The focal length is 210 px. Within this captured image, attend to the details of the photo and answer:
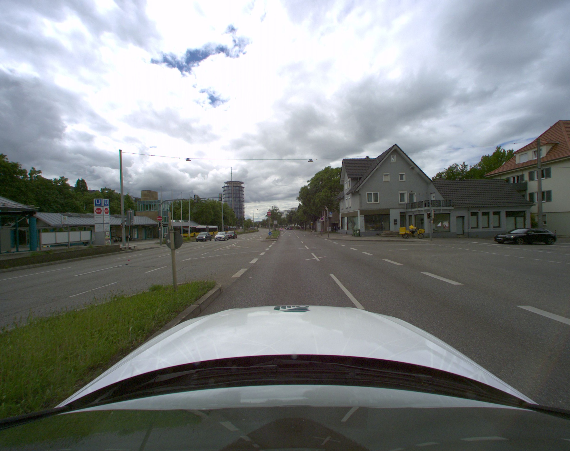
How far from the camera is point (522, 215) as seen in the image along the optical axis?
79.3ft

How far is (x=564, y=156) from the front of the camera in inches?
941

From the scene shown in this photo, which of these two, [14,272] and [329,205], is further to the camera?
[329,205]

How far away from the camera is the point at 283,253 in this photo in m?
13.6

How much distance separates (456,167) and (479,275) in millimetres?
37146

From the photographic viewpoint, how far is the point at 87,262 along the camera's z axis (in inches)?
555

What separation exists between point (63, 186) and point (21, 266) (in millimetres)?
52353

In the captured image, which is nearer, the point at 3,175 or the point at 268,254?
the point at 268,254

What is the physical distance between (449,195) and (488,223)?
5.04 metres

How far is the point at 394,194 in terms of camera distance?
93.1 feet

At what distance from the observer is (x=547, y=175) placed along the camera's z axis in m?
26.1

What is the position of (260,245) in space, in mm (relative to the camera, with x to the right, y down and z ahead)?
(-2335, 1889, 20801)

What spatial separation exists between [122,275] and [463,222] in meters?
31.3

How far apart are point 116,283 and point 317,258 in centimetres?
797

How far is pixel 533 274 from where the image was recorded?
652 cm

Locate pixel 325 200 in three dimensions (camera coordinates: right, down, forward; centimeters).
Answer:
(818, -507, 4292)

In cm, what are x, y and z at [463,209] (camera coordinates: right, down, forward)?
(2034, -182, 2403)

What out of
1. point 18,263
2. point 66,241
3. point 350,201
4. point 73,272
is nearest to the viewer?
point 73,272

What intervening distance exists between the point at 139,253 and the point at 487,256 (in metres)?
24.7

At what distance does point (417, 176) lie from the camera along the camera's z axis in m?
28.3

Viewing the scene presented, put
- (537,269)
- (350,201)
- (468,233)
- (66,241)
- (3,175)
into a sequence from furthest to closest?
1. (3,175)
2. (350,201)
3. (468,233)
4. (66,241)
5. (537,269)

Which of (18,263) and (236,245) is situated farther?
(236,245)

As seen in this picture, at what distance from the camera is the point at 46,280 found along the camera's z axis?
26.6 ft
